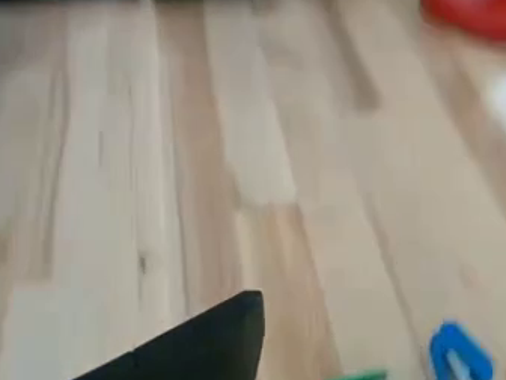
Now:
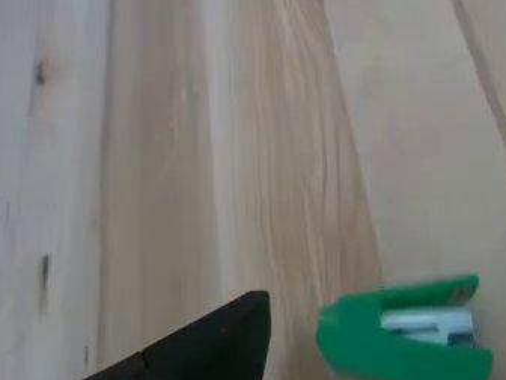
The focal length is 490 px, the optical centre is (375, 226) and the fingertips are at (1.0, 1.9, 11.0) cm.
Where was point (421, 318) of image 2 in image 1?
out of view
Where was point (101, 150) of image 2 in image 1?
[185, 313]
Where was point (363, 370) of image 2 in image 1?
out of view
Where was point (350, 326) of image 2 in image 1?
out of view
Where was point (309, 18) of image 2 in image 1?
[297, 235]
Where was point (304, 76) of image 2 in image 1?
[297, 270]
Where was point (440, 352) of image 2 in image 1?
out of view
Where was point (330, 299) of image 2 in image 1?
out of view
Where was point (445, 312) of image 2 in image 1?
out of view
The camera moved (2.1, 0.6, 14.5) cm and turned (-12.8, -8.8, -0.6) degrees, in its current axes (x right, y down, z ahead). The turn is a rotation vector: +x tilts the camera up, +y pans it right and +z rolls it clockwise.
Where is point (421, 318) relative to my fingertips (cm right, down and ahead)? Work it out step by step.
Same point in image 1: out of view, so can't triangulate
Depth by eye ≈ 11.1 cm
Right of the camera = (x - centre x) · depth / focal length = (421 - 375) · 11.1 / 490 = 1.0 cm
Down from the camera = (y - centre y) · depth / focal length = (318 - 226) · 11.1 / 490 = 2.1 cm
Offset = (right, down, depth) - fingertips = (1.0, 2.1, 11.1) - (1.0, 1.9, 11.0) = (0.0, 0.2, 0.1) cm
Between the fingers? yes
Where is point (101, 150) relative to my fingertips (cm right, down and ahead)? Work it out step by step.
Same point in image 1: (185, 313)
Lens distortion: small
With the camera's turn undone = (185, 313) rotated by (12.8, 8.8, 0.6) degrees = (269, 200)
Shift in x = 269 - 101 = 168 px
Pixels from centre = 269 - 375 = -106 px
Depth = (focal length · move right - pixels from centre · move ahead) / shift = (490 · 2.1 - (-106) · 14.5) / 168 = (1029 - (-1537)) / 168 = 2566 / 168 = 15.3 cm
Right of the camera = (x - centre x) · depth / focal length = (101 - 375) · 15.3 / 490 = -8.6 cm
Down from the camera = (y - centre y) · depth / focal length = (150 - 226) · 15.3 / 490 = -2.4 cm
Offset = (right, down, depth) - fingertips = (-8.6, -2.4, 15.3) - (1.0, 1.9, 11.0) = (-9.6, -4.3, 4.3) cm
Between the fingers? no
